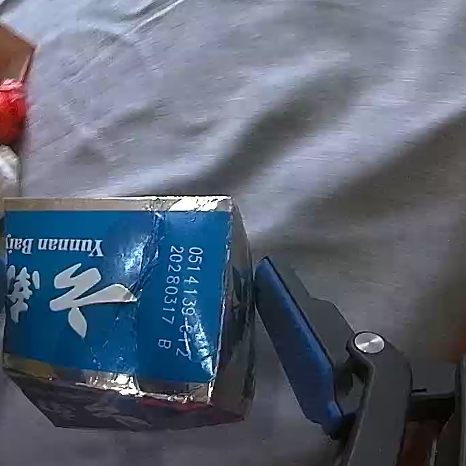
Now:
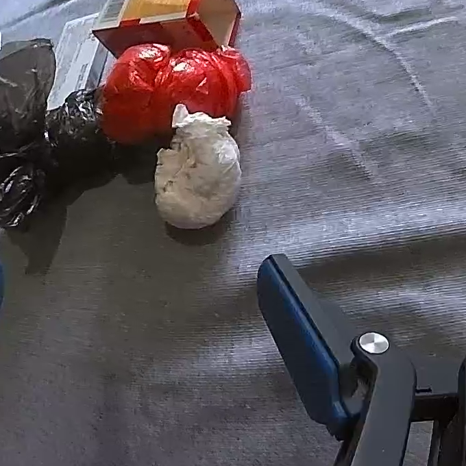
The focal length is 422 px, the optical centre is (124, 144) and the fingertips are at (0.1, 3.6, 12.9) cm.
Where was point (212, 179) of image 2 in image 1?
out of view
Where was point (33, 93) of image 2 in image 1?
out of view
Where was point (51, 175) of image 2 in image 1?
out of view
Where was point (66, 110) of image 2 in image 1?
out of view
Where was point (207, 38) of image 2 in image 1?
out of view
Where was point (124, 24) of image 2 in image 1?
out of view
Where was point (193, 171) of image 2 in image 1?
out of view
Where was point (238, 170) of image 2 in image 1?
[10, 175]
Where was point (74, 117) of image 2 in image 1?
out of view
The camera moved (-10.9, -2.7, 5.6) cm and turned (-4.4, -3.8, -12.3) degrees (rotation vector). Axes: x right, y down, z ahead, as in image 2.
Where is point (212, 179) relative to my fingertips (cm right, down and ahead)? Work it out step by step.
Same point in image 1: out of view, so can't triangulate
Depth by eye ≈ 18.3 cm
Right of the camera = (x − centre x) × depth ÷ focal length = (212 − 124) × 18.3 ÷ 422 = 3.8 cm
Down from the camera = (y − centre y) × depth ÷ focal length = (179 − 144) × 18.3 ÷ 422 = 1.5 cm
From the fingertips = (right, down, depth) − fingertips = (3.8, 1.5, 18.3) − (0.1, 3.6, 12.9) = (3.7, -2.1, 5.4) cm
Would closing now pinch that exact spot? no
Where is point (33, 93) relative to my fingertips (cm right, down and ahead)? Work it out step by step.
Same point in image 1: out of view, so can't triangulate
Depth by eye ≈ 24.1 cm
Right of the camera = (x − centre x) × depth ÷ focal length = (33 − 124) × 24.1 ÷ 422 = -5.2 cm
Down from the camera = (y − centre y) × depth ÷ focal length = (93 − 144) × 24.1 ÷ 422 = -2.9 cm
From the fingertips = (right, down, depth) − fingertips = (-5.2, -2.9, 24.1) − (0.1, 3.6, 12.9) = (-5.3, -6.5, 11.2) cm
Would closing now pinch that exact spot? no
